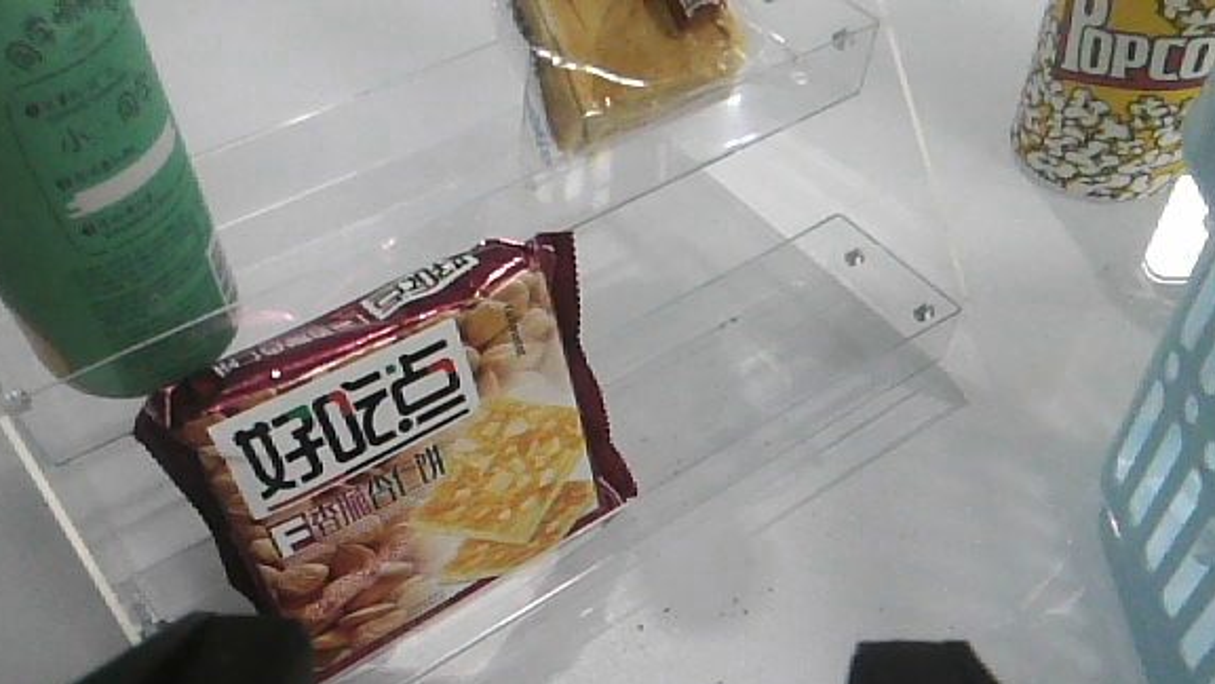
(1) Work out how far the glossy maroon biscuit packet located at (x=378, y=459) is from the green bottle located at (x=51, y=148).
a. 12cm
b. 24cm
c. 46cm
Solution: a. 12cm
(2) Do you know how wide the glossy maroon biscuit packet located at (x=378, y=459) is?
a. 3cm
b. 29cm
c. 13cm
d. 6cm
Solution: c. 13cm
(3) I need to know which is nearer the camera, the glossy maroon biscuit packet located at (x=378, y=459) or the green bottle.
a. the green bottle
b. the glossy maroon biscuit packet
Solution: a. the green bottle
